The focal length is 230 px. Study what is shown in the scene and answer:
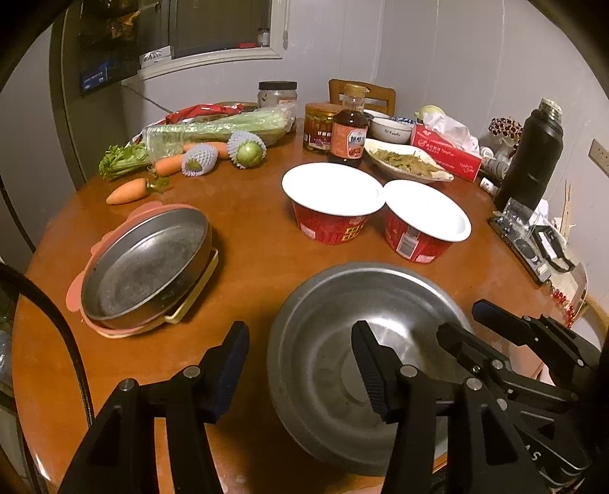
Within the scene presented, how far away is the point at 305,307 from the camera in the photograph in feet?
0.491

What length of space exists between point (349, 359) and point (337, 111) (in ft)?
1.331

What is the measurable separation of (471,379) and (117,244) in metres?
0.296

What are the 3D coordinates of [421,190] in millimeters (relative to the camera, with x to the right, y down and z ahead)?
(146, -92, 251)

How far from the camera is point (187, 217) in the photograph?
0.209m

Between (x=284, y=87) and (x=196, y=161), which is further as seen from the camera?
(x=284, y=87)

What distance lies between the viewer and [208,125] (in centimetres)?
33.5

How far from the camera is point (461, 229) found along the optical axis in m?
0.207

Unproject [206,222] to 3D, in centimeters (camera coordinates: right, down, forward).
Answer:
(-7.7, -3.4, 17.3)

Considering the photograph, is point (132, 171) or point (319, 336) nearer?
point (319, 336)

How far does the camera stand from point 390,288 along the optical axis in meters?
0.172

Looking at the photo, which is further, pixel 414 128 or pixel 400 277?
pixel 414 128

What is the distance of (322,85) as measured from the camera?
3.662ft

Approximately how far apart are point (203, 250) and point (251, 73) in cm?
134.7

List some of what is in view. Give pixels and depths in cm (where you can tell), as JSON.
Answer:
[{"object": "black flask", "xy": [533, 160]}, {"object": "white dish", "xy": [407, 163], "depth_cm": 38.0}, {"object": "tissue box", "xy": [445, 152], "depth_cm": 41.3}, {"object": "steel bowl", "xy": [327, 304], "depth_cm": 16.6}, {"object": "steel pan", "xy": [145, 266], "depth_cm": 18.3}, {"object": "white bowl", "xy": [390, 131], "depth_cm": 46.0}]

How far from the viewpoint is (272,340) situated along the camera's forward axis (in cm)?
13.0

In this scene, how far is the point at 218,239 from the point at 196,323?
0.101 m

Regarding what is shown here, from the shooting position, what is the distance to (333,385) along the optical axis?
0.488ft
